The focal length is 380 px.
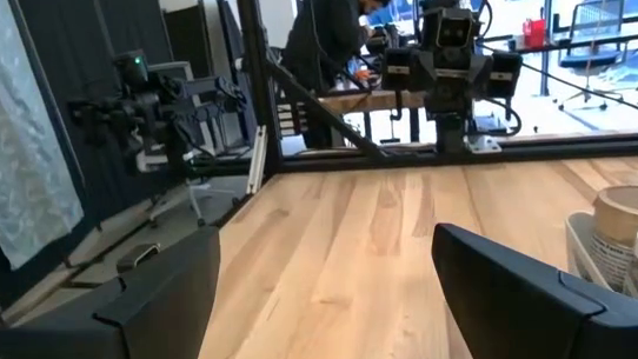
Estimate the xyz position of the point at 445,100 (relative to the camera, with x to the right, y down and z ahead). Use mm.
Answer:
(224, -140, 691)

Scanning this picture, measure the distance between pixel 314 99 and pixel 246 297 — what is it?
1.471 feet

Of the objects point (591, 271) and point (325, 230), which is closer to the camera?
point (591, 271)

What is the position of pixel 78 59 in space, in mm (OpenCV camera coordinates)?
(-1737, -867, 2653)

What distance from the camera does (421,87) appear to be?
1.804 feet

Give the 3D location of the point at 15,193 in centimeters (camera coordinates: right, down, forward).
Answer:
(-169.9, 7.9, 203.6)

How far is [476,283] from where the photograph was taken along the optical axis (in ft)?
0.289

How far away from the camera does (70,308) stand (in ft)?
0.196

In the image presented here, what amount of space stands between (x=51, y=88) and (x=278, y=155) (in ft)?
7.730

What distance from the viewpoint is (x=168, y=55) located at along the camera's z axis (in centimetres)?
393.3

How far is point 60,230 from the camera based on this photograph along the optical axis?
2339 mm

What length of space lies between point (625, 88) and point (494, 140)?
464.0cm

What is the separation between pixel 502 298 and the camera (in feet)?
0.259

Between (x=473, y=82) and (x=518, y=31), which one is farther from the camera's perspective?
(x=518, y=31)

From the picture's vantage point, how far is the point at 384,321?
1.161 ft

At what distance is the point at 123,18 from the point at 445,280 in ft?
12.612

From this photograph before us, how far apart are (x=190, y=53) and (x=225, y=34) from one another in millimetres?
503

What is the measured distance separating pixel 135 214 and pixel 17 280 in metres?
1.143

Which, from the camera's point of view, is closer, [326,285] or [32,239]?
[326,285]

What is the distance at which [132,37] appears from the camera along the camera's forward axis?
10.913ft

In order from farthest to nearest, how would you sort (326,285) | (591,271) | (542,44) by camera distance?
(542,44), (326,285), (591,271)

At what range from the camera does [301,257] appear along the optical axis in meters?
0.481

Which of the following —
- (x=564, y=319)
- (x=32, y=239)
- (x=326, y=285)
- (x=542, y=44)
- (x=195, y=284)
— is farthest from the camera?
(x=542, y=44)
